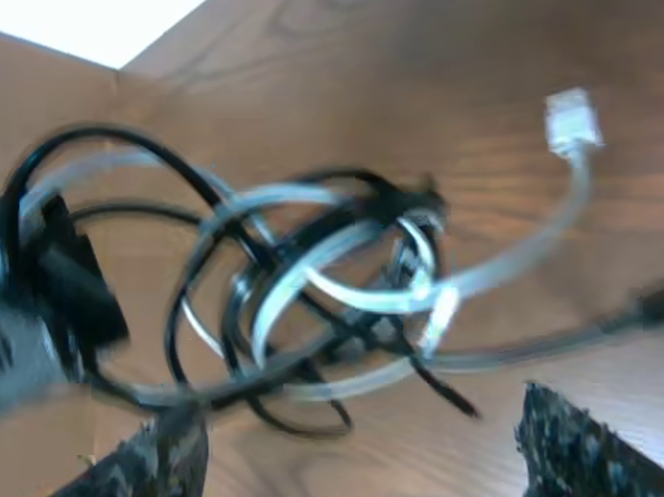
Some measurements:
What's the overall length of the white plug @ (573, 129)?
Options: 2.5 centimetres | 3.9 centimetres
3.9 centimetres
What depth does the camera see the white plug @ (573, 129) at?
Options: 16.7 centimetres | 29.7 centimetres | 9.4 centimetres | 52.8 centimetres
29.7 centimetres
